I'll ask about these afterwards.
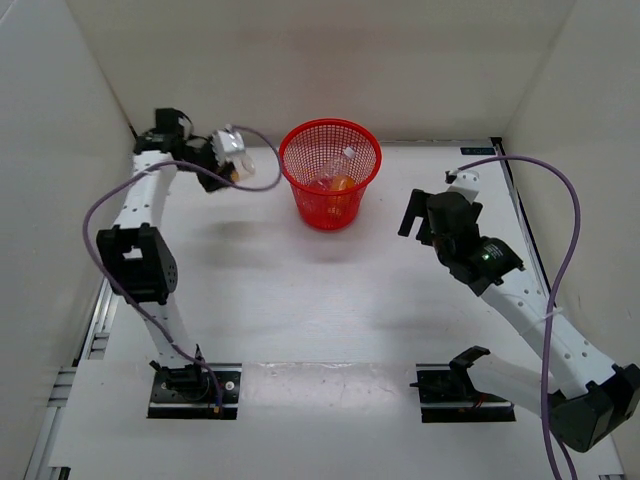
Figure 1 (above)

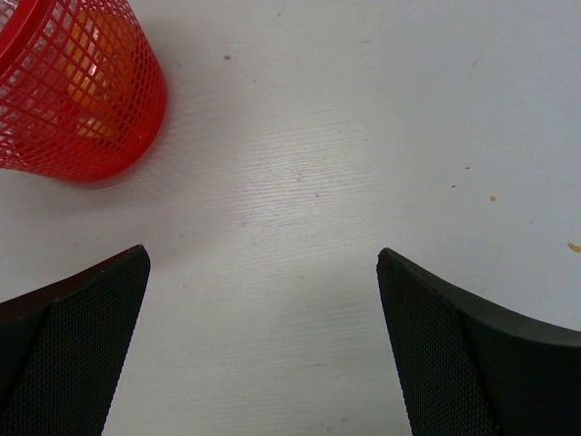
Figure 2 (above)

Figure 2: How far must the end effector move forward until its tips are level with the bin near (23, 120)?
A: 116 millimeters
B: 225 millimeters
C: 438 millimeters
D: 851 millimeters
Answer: A
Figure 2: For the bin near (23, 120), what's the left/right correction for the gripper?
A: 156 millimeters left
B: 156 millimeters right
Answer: A
